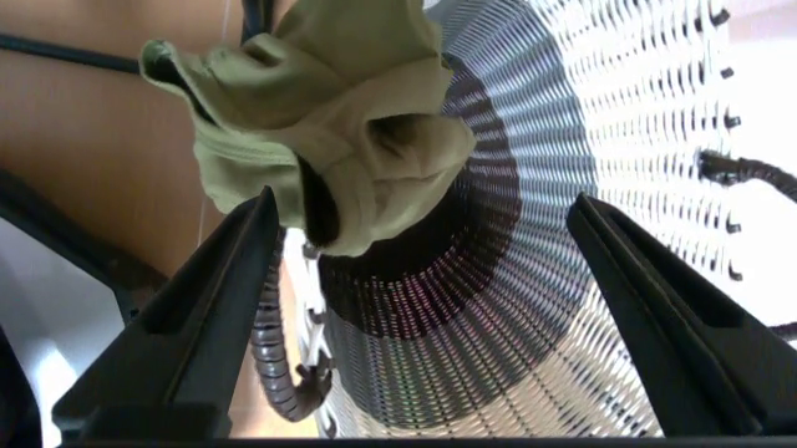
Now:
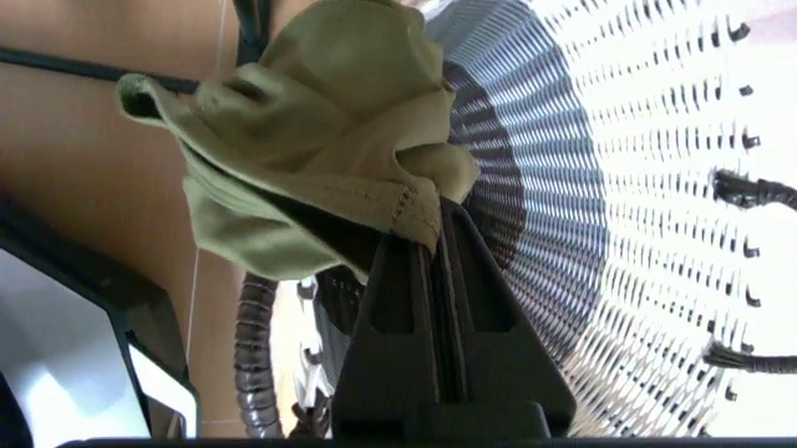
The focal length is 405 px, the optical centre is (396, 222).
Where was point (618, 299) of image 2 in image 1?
hidden
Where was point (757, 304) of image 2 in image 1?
[739, 278]
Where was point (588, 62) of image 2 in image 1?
[580, 51]
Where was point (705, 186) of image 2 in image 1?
[690, 166]
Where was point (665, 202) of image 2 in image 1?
[654, 184]
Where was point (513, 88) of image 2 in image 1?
[509, 80]
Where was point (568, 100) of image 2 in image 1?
[561, 88]
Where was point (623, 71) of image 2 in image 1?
[613, 58]
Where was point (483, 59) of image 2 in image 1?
[481, 51]
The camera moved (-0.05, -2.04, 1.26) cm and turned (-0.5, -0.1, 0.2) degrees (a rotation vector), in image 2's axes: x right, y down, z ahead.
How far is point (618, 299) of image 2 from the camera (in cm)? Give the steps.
In image 1: hidden, so can't triangulate
Depth: about 40.0 cm
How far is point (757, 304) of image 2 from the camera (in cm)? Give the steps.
In image 1: (739, 278)
Lens distortion: small
Corrected for the turn = (739, 278) rotated by (0.5, 0.1, -0.2) degrees = (740, 273)
Shift in y = 273 - 304 = -31 px
Pixels from centre = 273 - 222 = 51 px
Depth = (focal length * move down - pixels from centre * move ahead) / shift = (405 * (-2.04) - 51 * 1.26) / (-31) = (-826.2 - 64.26) / (-31) = -890.46 / (-31) = 28.7 cm
